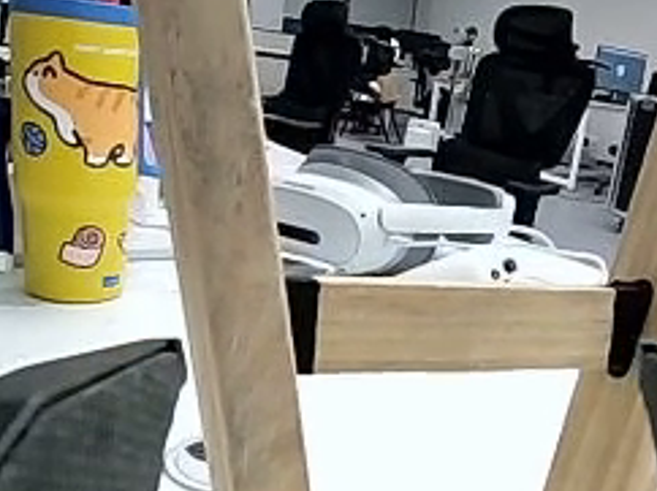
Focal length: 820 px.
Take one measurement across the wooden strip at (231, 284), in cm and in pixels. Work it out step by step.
Physical span: about 2.3 cm
Opposite edges: (182, 292), (281, 276)
Span in the image = sqrt((281 - 182)^2 + (292 - 276)^2) = 100 px
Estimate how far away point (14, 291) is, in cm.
60.7
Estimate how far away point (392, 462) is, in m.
0.42
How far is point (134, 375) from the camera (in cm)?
8.5
